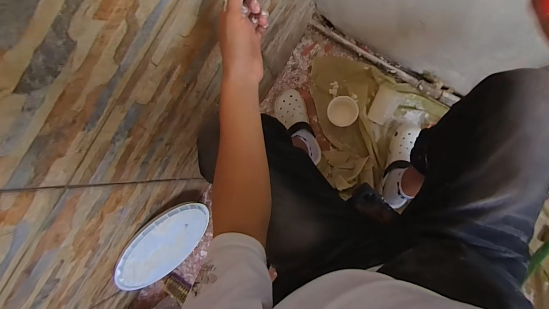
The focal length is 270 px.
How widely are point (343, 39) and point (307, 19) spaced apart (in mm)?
136

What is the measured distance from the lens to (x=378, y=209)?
0.532m

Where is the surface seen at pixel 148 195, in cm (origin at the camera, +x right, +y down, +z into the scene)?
(-29.7, 9.5, 64.0)

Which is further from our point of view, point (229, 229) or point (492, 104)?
point (492, 104)

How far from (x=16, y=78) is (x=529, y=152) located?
661 mm

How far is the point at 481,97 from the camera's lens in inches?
18.32

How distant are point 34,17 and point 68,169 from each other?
0.701 ft

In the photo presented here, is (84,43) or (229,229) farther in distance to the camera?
(229,229)

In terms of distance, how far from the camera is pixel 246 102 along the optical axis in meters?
0.367

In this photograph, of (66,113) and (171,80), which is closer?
(66,113)

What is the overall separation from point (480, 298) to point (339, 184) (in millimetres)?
520

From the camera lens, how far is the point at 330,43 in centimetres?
93.3

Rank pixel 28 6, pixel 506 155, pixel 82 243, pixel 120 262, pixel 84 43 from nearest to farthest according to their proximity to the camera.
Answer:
1. pixel 28 6
2. pixel 84 43
3. pixel 506 155
4. pixel 82 243
5. pixel 120 262

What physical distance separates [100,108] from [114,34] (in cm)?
10.5

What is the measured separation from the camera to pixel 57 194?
400 mm

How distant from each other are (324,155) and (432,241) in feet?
1.612

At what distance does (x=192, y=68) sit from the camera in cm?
50.9

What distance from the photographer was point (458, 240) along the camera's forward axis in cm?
42.5

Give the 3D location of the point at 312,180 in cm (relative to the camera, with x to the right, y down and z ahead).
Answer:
(7.1, 4.8, 50.7)

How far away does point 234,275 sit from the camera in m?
0.319

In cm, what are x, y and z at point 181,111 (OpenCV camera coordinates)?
(-19.1, -8.9, 56.2)

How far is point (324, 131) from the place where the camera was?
92.6 cm

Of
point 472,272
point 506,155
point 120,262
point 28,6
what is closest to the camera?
point 28,6
